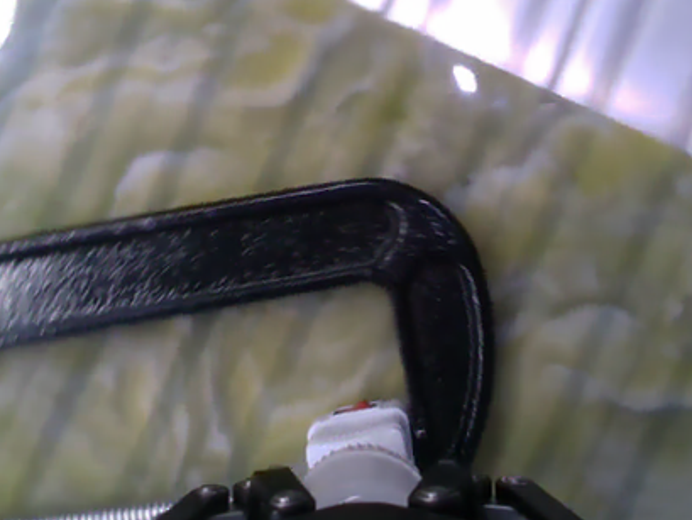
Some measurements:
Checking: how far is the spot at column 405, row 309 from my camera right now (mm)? Around 318 millimetres
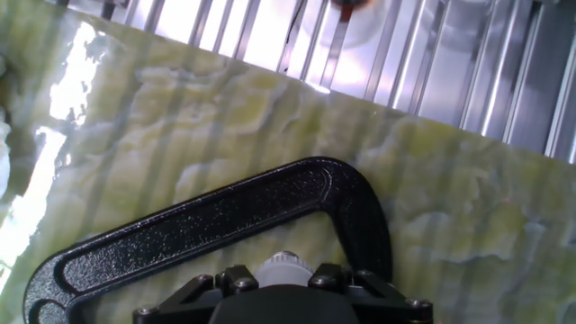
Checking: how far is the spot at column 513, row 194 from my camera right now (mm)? Around 347 millimetres
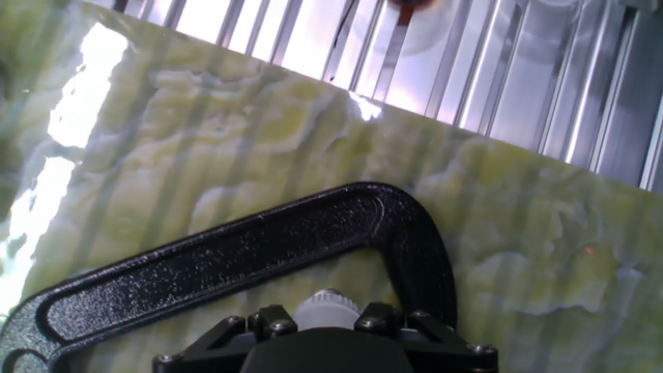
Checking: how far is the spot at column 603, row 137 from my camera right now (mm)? Around 340 millimetres
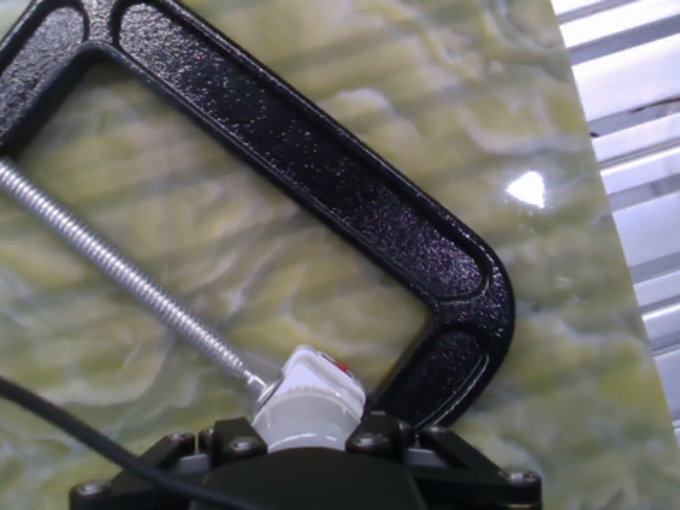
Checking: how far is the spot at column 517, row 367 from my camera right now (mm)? Around 339 millimetres
